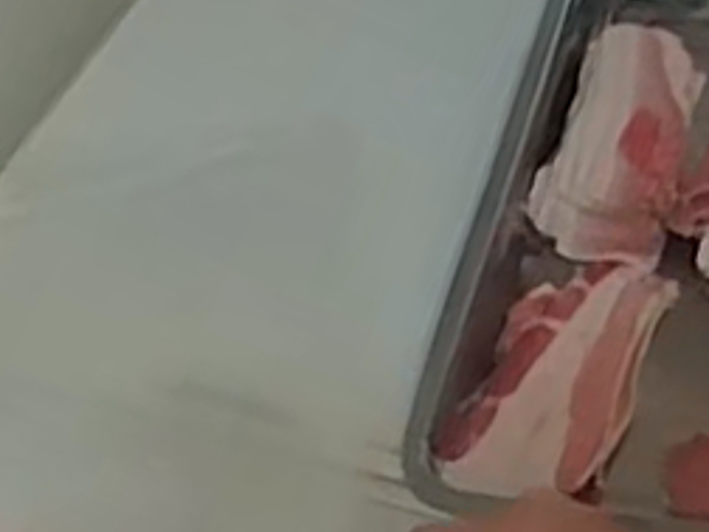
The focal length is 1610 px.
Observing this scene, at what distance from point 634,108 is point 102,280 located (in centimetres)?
30.4

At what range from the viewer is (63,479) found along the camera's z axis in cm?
80.2

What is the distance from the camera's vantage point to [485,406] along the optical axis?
29.82 inches

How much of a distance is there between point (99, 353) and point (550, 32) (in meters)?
0.320

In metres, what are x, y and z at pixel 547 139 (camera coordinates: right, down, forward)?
(0.105, -0.068, 0.866)

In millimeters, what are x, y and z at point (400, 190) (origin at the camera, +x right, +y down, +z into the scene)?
(28, -45, 961)

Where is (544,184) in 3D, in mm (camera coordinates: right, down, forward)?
(100, -43, 841)

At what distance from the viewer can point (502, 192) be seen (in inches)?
33.68

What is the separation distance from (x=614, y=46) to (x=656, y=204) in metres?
0.094

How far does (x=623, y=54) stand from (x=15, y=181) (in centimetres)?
35.7

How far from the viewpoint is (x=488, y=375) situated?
2.580 ft

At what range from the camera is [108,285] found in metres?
0.896

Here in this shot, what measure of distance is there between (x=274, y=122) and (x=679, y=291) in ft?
0.908

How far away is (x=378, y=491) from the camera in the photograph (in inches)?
30.25

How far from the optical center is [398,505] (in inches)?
29.89

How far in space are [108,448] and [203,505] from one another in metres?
0.066

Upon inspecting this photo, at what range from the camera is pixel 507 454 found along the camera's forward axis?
73.6 centimetres

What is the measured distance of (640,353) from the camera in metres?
0.788
